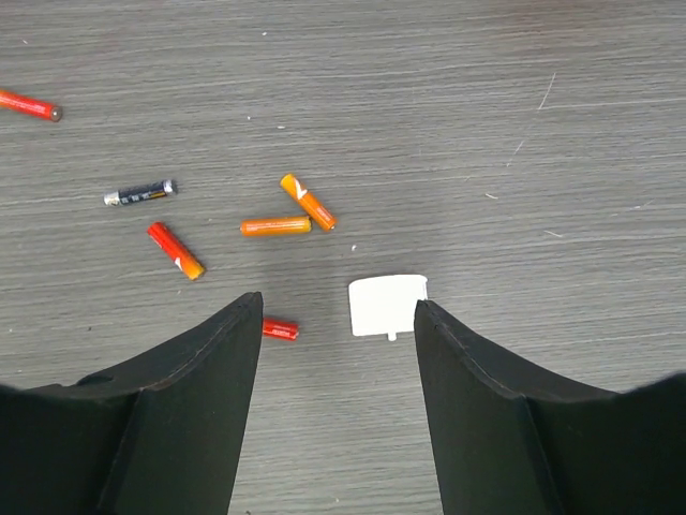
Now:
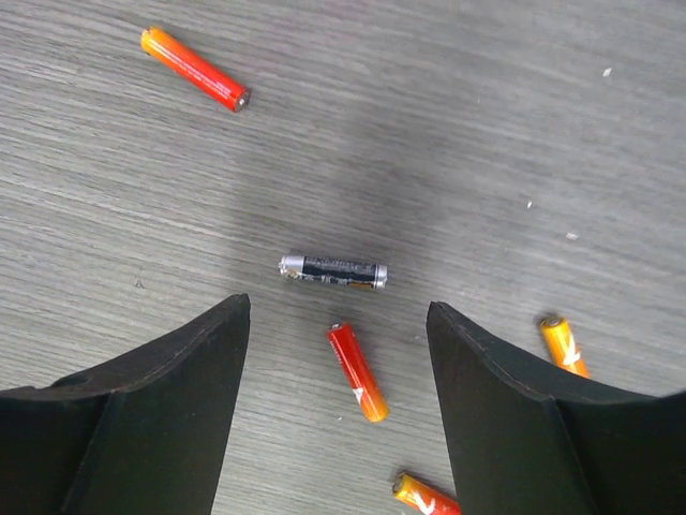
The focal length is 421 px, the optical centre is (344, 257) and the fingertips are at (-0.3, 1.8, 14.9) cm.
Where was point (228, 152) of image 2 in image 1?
[58, 147]
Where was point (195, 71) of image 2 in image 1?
[21, 103]
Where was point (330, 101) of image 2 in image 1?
[113, 99]
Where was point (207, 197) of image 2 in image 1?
[52, 178]
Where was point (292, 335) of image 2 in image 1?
[130, 246]
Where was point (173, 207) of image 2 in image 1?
[32, 191]
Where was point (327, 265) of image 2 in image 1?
[133, 189]
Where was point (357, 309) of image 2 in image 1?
[166, 215]
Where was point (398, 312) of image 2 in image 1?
[193, 208]
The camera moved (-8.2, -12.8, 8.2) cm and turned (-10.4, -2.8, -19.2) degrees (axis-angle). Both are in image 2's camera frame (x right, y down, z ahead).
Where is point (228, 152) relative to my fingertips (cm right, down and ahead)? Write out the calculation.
Match in image 1: (58, 147)
Lens distortion: small
Without the rotation = (58, 147) rotated by (10.4, 2.8, 19.2) degrees = (131, -26)
Disparity in y = -26 - 152 = -178 px
Pixels from centre = -26 - 257 = -283 px
Depth = (focal length * move down - pixels from centre * move ahead) / disparity = (421 * (-12.8) - (-283) * 8.2) / (-178) = (-5388.8 - (-2320.6)) / (-178) = -3068.2 / (-178) = 17.2 cm
Right of the camera = (x - centre x) * depth / focal length = (228 - 344) * 17.2 / 421 = -4.7 cm
Down from the camera = (y - centre y) * depth / focal length = (152 - 257) * 17.2 / 421 = -4.3 cm
From the fingertips = (right, down, depth) - fingertips = (-4.7, -4.3, 17.2) - (-0.3, 1.8, 14.9) = (-4.4, -6.1, 2.3) cm
Is that point where the fingertips would close? no
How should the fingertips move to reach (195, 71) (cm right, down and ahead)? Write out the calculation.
Match in image 1: (21, 103)
Lens distortion: small
Without the rotation = (21, 103) rotated by (10.4, 2.8, 19.2) degrees = (105, -89)
Disparity in y = -89 - 71 = -160 px
Pixels from centre = -89 - 257 = -346 px
Depth = (focal length * move down - pixels from centre * move ahead) / disparity = (421 * (-12.8) - (-346) * 8.2) / (-160) = (-5388.8 - (-2837.2)) / (-160) = -2551.6 / (-160) = 15.9 cm
Right of the camera = (x - centre x) * depth / focal length = (195 - 344) * 15.9 / 421 = -5.6 cm
Down from the camera = (y - centre y) * depth / focal length = (71 - 257) * 15.9 / 421 = -7.0 cm
From the fingertips = (right, down, depth) - fingertips = (-5.6, -7.0, 15.9) - (-0.3, 1.8, 14.9) = (-5.3, -8.8, 1.0) cm
Is that point where the fingertips would close? no
